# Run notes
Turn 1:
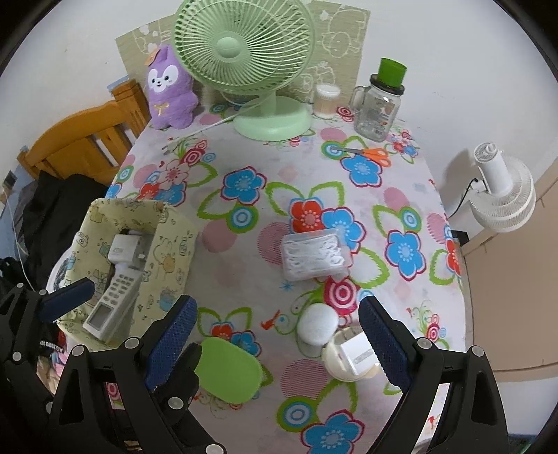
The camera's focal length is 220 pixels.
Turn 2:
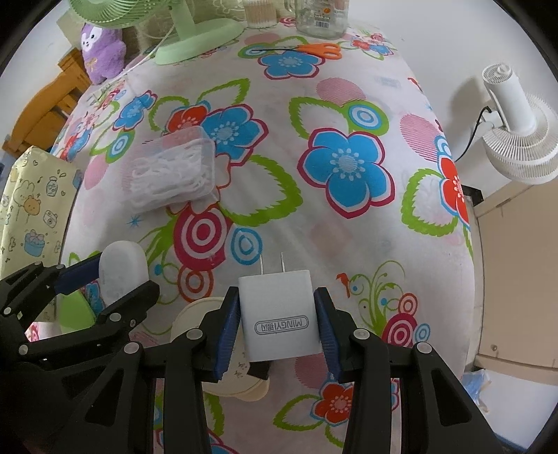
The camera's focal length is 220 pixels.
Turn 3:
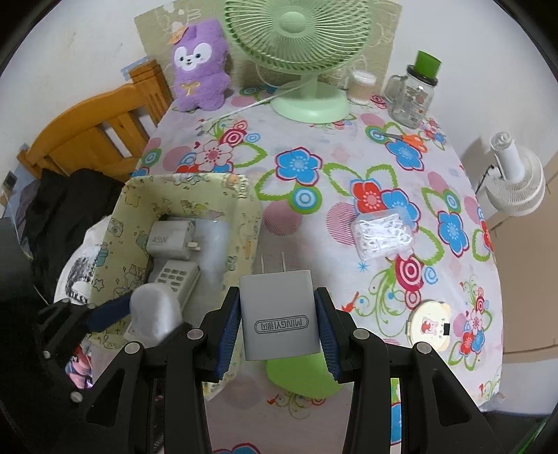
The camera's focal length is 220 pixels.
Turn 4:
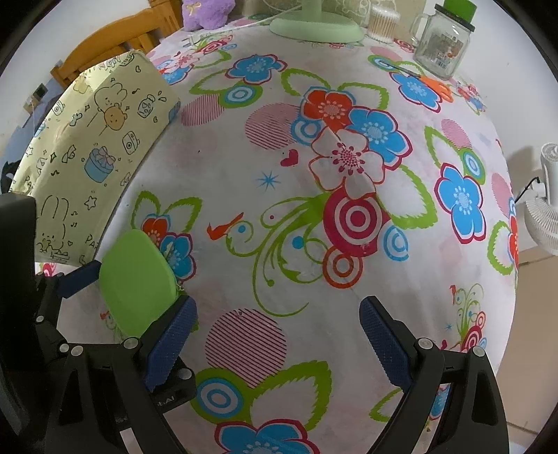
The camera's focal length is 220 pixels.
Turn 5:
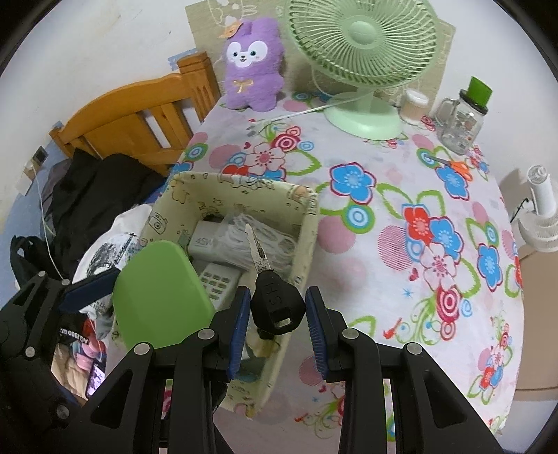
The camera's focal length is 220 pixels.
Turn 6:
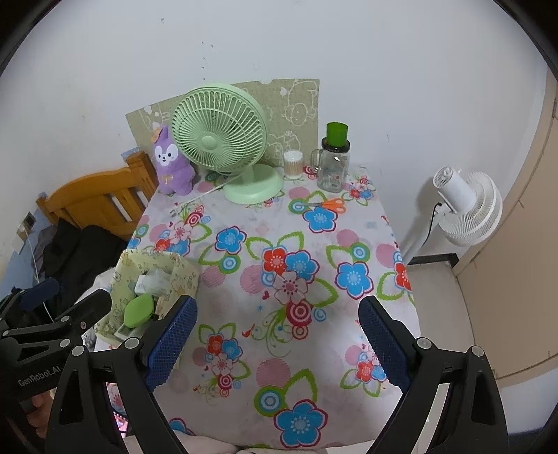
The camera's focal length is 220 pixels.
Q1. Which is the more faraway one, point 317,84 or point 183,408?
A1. Point 317,84.

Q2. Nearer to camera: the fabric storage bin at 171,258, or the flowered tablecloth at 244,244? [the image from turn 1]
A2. The fabric storage bin.

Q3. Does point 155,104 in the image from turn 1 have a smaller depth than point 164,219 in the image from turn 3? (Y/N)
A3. N.

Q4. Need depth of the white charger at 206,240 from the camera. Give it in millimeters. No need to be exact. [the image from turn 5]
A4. 248 mm.

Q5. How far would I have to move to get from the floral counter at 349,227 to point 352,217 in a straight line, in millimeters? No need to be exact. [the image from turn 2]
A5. 9 mm.

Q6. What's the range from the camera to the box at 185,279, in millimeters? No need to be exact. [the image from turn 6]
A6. 367 mm.

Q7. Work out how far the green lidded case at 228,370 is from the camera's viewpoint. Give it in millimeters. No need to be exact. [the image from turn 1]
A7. 221 mm.

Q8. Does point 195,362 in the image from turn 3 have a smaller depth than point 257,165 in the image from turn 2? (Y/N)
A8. Y.

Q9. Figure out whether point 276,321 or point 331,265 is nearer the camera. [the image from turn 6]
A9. Point 276,321.

